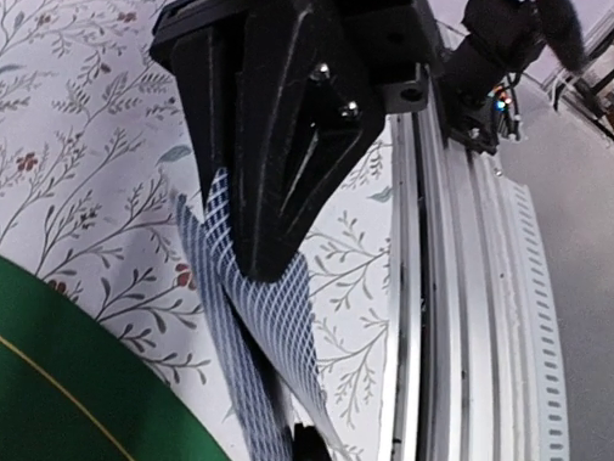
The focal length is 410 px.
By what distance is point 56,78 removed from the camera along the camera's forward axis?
245mm

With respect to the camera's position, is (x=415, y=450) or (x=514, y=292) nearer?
(x=415, y=450)

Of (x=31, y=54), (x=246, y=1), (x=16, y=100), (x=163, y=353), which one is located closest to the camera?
(x=246, y=1)

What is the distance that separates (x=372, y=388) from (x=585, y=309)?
0.27 m

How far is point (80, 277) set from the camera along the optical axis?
187 millimetres

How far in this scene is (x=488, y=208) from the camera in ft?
1.15

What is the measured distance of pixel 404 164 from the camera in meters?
0.35

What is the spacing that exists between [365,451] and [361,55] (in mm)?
188

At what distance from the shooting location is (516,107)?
48.7 centimetres

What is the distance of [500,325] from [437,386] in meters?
0.08

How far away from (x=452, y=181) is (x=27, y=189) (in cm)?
32.7

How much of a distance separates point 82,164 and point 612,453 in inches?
18.42

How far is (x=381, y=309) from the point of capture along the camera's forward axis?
9.81 inches

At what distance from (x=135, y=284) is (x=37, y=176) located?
90mm

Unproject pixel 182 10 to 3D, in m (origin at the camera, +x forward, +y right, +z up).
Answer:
(0.129, -0.044, 0.079)

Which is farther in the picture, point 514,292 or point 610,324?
point 610,324

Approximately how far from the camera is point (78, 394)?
0.516 feet

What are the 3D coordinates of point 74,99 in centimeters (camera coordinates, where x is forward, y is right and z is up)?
(24.2, -15.7, 9.0)

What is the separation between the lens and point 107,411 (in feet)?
0.52

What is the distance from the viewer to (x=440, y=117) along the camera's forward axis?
39.9cm

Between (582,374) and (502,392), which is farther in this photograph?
(582,374)

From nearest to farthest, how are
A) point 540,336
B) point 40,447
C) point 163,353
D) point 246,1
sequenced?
point 246,1
point 40,447
point 163,353
point 540,336

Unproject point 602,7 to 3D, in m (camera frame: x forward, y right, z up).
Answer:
(0.482, 0.476, 0.354)
